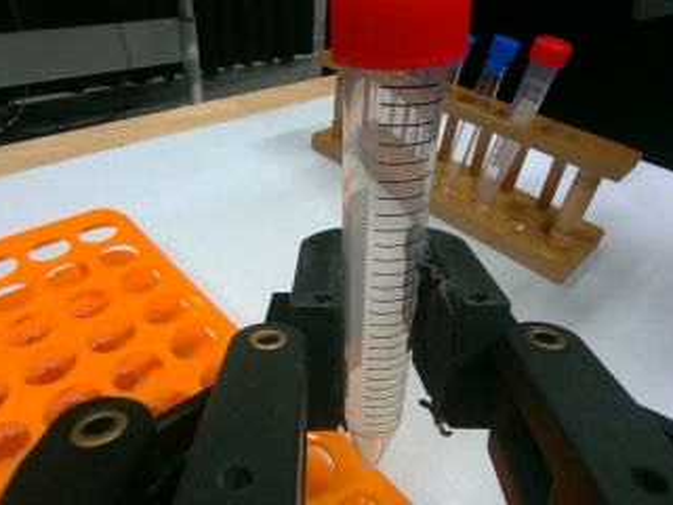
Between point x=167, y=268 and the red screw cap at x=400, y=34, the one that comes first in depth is the red screw cap at x=400, y=34.
